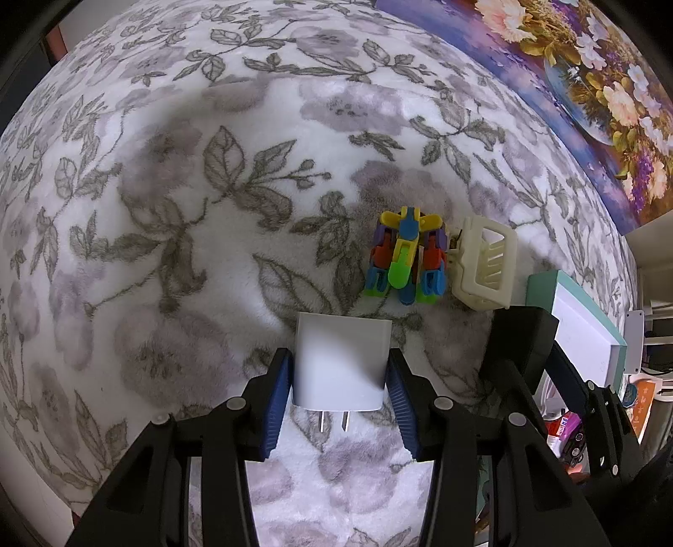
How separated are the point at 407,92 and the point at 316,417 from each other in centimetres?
22.2

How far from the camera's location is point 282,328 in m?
0.125

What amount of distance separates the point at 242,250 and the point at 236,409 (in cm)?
7.9

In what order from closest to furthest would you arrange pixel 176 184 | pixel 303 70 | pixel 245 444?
pixel 245 444 → pixel 176 184 → pixel 303 70

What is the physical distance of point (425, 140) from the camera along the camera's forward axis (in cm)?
15.6

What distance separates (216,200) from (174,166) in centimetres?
4.1

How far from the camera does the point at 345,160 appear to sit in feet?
0.464

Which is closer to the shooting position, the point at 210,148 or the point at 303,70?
the point at 210,148

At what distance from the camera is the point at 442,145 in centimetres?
15.8

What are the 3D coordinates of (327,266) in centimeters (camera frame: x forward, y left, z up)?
(13.2, 0.4, 1.1)

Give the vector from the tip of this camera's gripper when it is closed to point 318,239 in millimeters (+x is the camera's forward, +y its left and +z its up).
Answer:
(3, 9, 61)

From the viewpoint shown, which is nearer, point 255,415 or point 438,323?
point 255,415

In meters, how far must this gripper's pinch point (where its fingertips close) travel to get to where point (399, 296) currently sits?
0.046

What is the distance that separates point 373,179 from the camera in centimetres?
14.4

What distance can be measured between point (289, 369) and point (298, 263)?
0.172ft

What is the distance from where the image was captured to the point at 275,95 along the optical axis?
12.9 centimetres

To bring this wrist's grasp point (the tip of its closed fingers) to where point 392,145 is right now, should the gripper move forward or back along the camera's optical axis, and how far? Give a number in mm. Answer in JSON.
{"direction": "forward", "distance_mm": 20}

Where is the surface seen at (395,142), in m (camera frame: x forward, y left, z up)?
(0.151, -0.041, 0.099)

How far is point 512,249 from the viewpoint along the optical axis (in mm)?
127

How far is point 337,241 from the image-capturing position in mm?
135

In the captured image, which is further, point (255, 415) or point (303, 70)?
point (303, 70)

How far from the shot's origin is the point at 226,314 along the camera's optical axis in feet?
0.391

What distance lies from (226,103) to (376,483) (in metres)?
0.257

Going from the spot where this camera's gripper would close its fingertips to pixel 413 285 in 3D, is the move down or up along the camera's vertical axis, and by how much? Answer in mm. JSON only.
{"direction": "up", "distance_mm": 37}

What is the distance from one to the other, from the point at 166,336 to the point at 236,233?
0.214 ft

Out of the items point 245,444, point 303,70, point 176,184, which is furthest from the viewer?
point 303,70

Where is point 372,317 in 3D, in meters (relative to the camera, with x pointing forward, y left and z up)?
(0.135, -0.019, -0.015)
